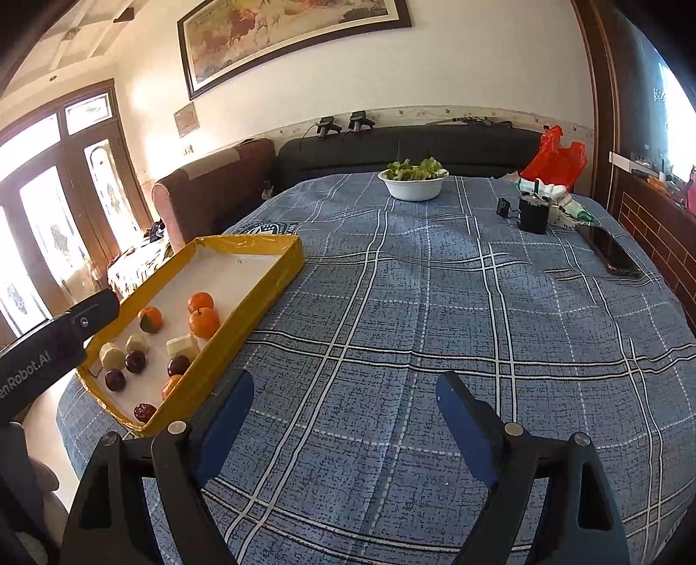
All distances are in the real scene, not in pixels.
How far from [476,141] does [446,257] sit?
1294 millimetres

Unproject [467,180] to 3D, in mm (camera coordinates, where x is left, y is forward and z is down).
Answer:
(-304, 560, -295)

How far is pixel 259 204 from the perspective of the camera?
1.481 metres

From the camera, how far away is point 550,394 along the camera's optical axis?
16.1cm

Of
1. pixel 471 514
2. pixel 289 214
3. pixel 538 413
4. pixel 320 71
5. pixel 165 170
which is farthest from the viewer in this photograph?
pixel 165 170

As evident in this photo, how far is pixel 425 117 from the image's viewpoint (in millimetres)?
1311

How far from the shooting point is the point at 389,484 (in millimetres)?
143

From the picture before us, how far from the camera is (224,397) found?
8.3 centimetres

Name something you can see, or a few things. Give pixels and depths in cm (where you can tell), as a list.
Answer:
- blue plaid cloth (413,304): 27.8 cm
- tray (261,283): 28.8 cm
- black cup (533,215): 33.6 cm
- red bag (557,159)
- phone (611,252)

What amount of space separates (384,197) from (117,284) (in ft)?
8.494

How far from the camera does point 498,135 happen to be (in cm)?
108.4

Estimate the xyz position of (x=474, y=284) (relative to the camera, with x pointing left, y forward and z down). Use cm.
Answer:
(-15.1, 28.5, -1.9)

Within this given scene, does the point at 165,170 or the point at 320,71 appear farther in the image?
the point at 165,170

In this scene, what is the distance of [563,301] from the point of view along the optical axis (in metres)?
0.222

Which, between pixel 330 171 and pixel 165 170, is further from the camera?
pixel 165 170

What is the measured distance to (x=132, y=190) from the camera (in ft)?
7.352

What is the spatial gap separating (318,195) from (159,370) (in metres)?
0.516
